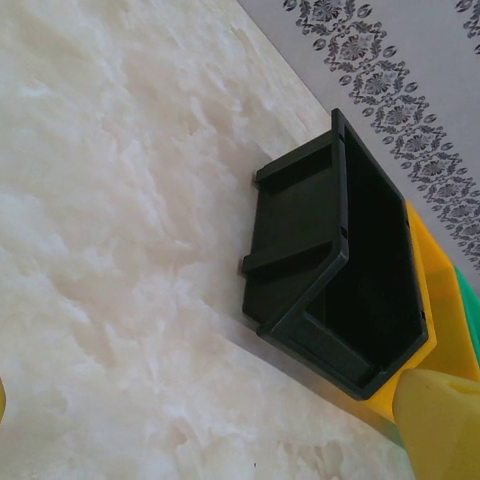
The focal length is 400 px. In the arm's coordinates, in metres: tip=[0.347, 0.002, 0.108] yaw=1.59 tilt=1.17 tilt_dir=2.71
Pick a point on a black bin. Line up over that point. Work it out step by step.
Black bin: at (302, 220)
Where the gripper would land: (24, 415)
Error right in the picture: about 0.137 m
Error up in the picture: about 0.128 m
Picture right, in the arm's axes = (cos(yaw), sin(yaw)) = (cos(1.59), sin(1.59)) = (-0.019, 1.000)
Picture up, in the arm's axes = (-sin(yaw), cos(yaw)) = (-1.000, -0.019)
Move = error right * picture right + error up * picture up = 0.137 * (-0.019, 1.000) + 0.128 * (-1.000, -0.019) = (-0.131, 0.135) m
New position = tip + move = (0.347, 0.002) + (-0.131, 0.135) = (0.216, 0.137) m
Distance to move = sqrt((-0.131)^2 + 0.135^2) = 0.188 m
Lined up before the move (within 0.02 m)? 0.188 >= 0.02, so no
